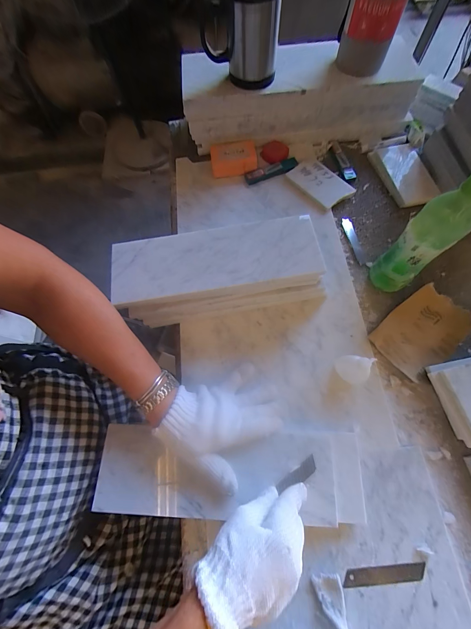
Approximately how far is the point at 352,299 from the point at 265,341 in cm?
16.3

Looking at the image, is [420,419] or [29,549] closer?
[29,549]

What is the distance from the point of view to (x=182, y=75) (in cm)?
57.3

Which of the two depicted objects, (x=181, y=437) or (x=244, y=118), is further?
(x=244, y=118)

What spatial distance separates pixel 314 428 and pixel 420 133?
0.581m

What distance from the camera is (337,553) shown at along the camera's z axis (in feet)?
1.079

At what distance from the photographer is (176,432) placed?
0.319m

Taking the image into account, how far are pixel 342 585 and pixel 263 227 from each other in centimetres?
46.8

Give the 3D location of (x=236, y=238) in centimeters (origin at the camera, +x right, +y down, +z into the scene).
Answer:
(0.2, -11.1, 38.9)

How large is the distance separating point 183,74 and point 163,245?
17.85 inches

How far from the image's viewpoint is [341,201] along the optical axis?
20.09 inches

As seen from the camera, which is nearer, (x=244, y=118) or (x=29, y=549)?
(x=29, y=549)

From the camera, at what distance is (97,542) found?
358 mm

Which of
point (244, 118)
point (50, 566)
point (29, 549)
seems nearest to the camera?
point (29, 549)

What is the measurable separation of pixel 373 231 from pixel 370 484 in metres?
0.415

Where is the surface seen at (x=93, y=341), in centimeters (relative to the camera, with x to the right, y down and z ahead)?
(-16.2, 3.0, 30.1)

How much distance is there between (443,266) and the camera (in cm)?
45.8

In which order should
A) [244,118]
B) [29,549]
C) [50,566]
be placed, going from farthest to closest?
[244,118] → [50,566] → [29,549]

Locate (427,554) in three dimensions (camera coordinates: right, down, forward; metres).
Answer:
(0.234, 0.293, 0.323)

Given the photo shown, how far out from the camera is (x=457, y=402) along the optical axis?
14.04 inches

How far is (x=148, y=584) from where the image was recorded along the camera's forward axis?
15.40 inches

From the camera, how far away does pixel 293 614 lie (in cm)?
31.4

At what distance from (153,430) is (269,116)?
56.5 centimetres
